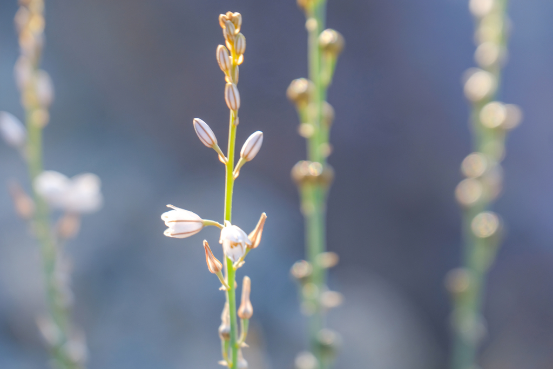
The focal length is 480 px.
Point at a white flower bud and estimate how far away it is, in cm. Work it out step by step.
Pixel: (181, 223)
Edges: (161, 219), (203, 227)
Apparent size = sqrt((203 - 161)^2 + (227 - 219)^2) = 43 px
True size ≈ 1.1 cm
Depth = focal length * true size / apparent size = 480 * 1.1 / 43 = 12.3 cm
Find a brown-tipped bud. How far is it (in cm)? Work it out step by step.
Pixel: (245, 300)
Edges: (245, 319), (247, 275)
Apparent size = sqrt((247 - 245)^2 + (319 - 275)^2) = 44 px
True size ≈ 1.2 cm
Depth = focal length * true size / apparent size = 480 * 1.2 / 44 = 13.1 cm
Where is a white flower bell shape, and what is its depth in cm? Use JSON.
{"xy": [233, 241], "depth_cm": 11.2}
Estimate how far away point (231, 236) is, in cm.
11.3
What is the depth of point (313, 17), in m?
0.151
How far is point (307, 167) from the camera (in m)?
0.163
